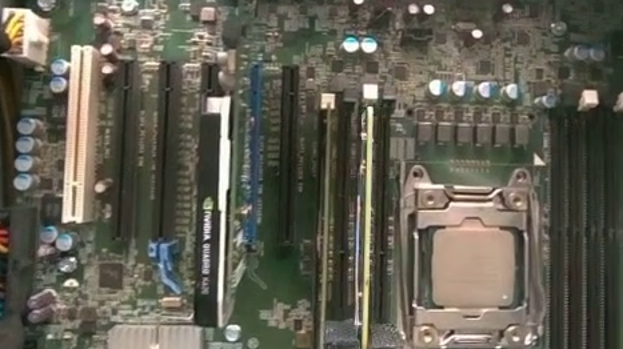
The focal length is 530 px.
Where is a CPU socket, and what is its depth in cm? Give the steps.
Pixel: (470, 277)
Edge pixels: (400, 265), (540, 265)
Size in the image = 540 - 400 = 140 px
Real size ≈ 7.4 cm
Distance = focal length · real size / size in the image = 530 · 7.4 / 140 = 28.0 cm
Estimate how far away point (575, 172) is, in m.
0.282
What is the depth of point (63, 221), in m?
0.248
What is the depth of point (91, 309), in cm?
26.0
